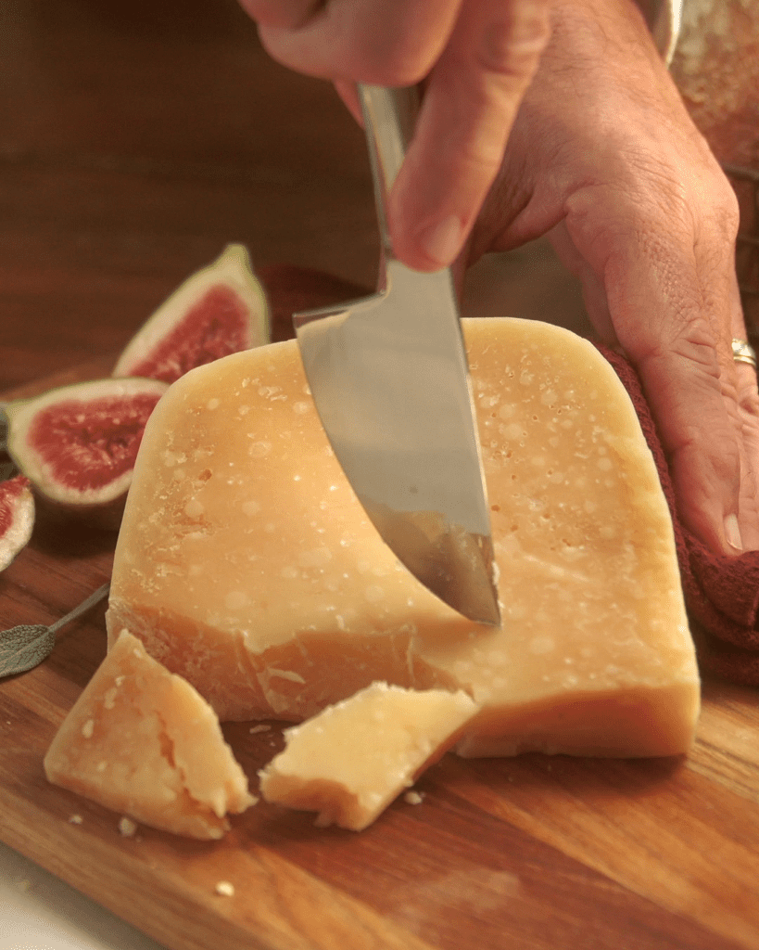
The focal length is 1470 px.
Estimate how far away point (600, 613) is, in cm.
40.1
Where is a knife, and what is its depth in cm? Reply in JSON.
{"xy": [407, 401], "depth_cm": 39.0}
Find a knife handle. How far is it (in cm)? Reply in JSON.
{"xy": [387, 141], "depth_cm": 35.1}
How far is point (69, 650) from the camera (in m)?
0.448
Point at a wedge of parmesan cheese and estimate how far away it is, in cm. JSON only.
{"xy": [345, 598], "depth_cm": 41.0}
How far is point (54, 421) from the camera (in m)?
0.540
